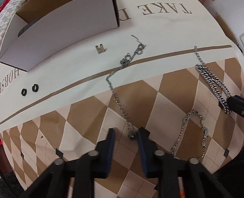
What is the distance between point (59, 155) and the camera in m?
0.133

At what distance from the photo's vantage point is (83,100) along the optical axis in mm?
135

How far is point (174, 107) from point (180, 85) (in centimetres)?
2.8

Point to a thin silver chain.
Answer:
(119, 101)

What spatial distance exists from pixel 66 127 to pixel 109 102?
0.221ft

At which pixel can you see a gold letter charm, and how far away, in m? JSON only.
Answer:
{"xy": [100, 48], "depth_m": 0.133}

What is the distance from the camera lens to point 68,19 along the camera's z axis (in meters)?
0.095

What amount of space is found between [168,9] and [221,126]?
0.200m

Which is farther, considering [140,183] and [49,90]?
[49,90]

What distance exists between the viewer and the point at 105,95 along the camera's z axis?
0.435 ft

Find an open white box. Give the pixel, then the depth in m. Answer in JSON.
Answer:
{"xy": [65, 25], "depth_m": 0.101}

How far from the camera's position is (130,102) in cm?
12.9

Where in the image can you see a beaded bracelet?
(205, 132)

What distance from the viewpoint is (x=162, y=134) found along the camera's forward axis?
12.3 centimetres

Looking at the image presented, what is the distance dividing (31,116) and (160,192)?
7.81 inches

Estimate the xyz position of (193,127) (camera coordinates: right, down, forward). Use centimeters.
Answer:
(8.9, 3.6, 12.0)

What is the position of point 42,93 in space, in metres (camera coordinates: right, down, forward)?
(-0.119, -0.010, 0.143)

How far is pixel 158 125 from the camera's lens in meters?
0.125

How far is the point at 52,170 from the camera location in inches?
2.20
